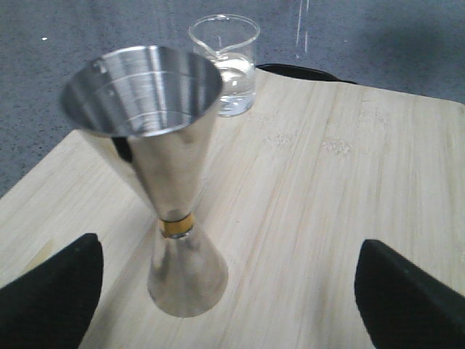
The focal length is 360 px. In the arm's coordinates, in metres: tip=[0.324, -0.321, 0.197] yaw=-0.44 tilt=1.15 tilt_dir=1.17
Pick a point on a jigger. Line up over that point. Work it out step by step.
Jigger: at (156, 175)
Going straight down, the gripper lands at: (238, 338)
Offset right in the picture ≈ -0.021 m
Offset up in the picture ≈ 0.013 m
Picture right, in the arm's axes = (cos(yaw), sin(yaw)) = (cos(-0.44), sin(-0.44)) = (0.905, -0.426)
Picture up, in the arm's axes = (-sin(yaw), cos(yaw)) = (0.426, 0.905)
Move = offset right × picture right + offset up × picture up = -0.021 × (0.905, -0.426) + 0.013 × (0.426, 0.905) = (-0.013, 0.021) m
Target = tip + move = (0.324, -0.321) + (-0.013, 0.021) = (0.311, -0.300) m
Length of the move = √((-0.013)² + 0.021²) = 0.025 m
Lined up before moving (within 0.02 m)? 0.025 ≥ 0.02, so no
